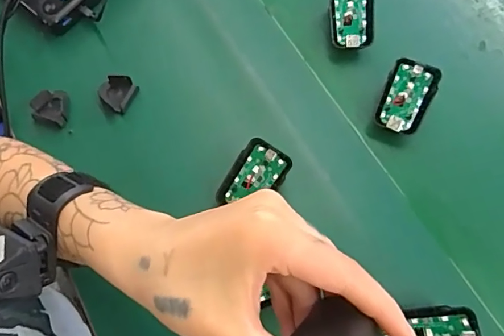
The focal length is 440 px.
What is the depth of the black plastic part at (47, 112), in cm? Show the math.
Opposite edges: (29, 107), (70, 107)
True span ≈ 4.1 cm
Apparent span = 70 - 29 = 41 px
Distance from the camera = focal length × true span / apparent span = 440 × 4.1 / 41 = 44.0 cm
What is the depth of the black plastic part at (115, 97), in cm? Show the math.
Opposite edges: (129, 76), (107, 110)
True span ≈ 4.1 cm
Apparent span = √((129 - 107)² + (110 - 76)²) = 40 px
Distance from the camera = focal length × true span / apparent span = 440 × 4.1 / 40 = 45.1 cm
